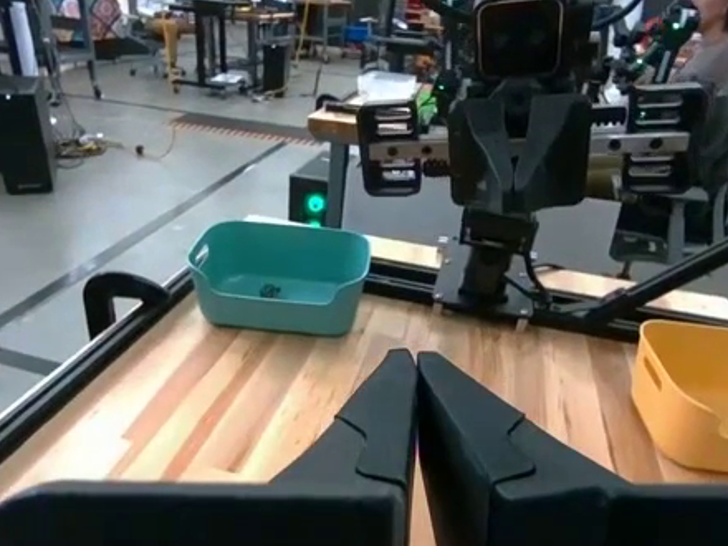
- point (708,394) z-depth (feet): 1.8
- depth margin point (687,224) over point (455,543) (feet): 5.3
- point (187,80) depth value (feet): 19.5
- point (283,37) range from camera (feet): 18.2
